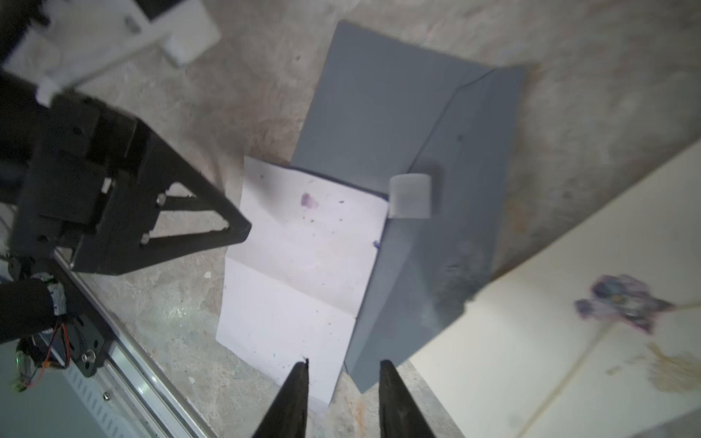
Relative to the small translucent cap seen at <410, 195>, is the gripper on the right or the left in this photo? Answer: left
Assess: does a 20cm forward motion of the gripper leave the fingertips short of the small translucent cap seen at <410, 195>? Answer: nope
